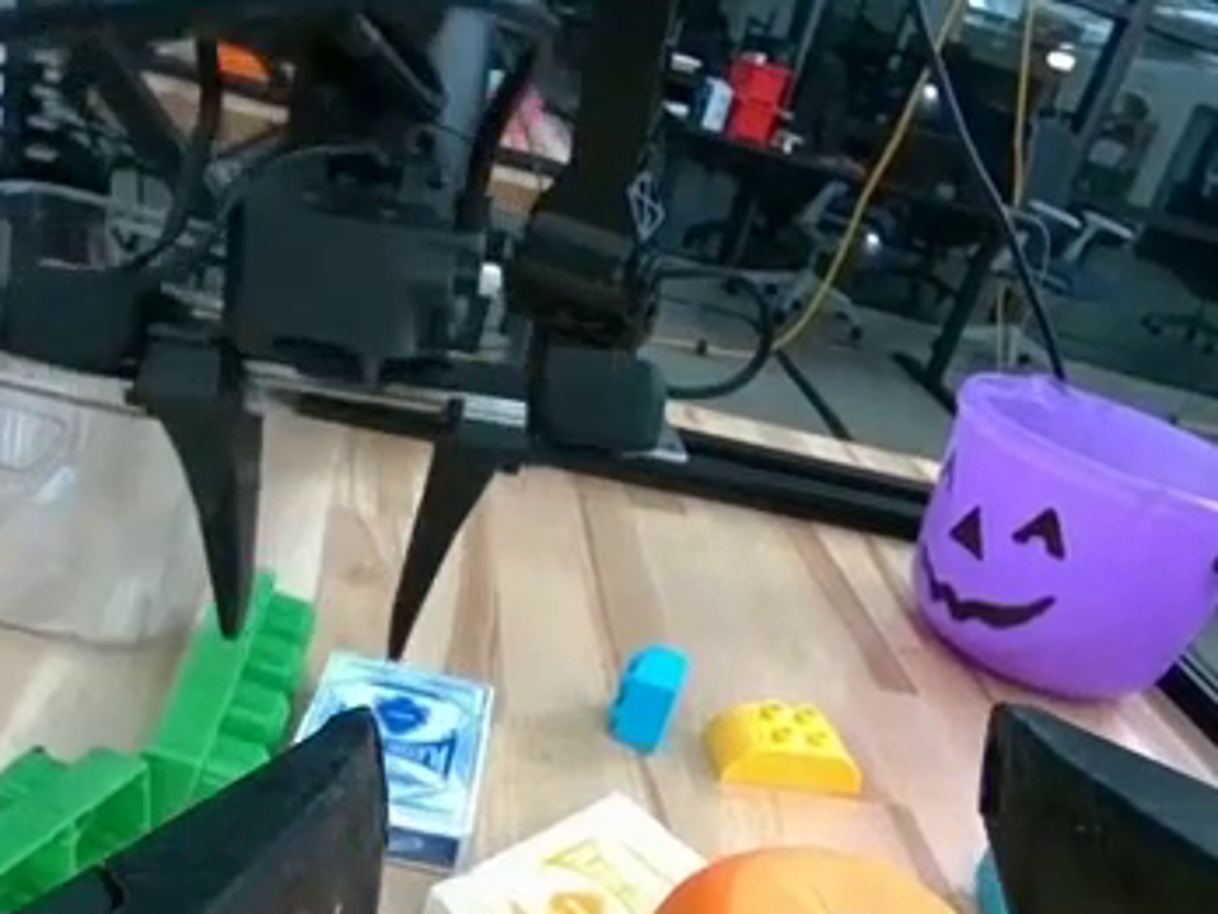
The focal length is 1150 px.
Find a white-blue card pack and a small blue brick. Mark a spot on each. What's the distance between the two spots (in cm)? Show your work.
White-blue card pack: at (435, 709), depth: about 42.6 cm
Small blue brick: at (652, 681), depth: about 46.7 cm
Difference in the image plane: about 8.3 cm
Depth difference = 46.7 - 42.6 = 4.1 cm
Straight-line distance = sqrt(difference in the image plane^2 + depth difference^2) = sqrt(8.3^2 + 4.1^2) = 9.3 cm
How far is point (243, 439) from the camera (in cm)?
33.6
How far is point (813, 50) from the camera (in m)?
4.061
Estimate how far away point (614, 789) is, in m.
0.447
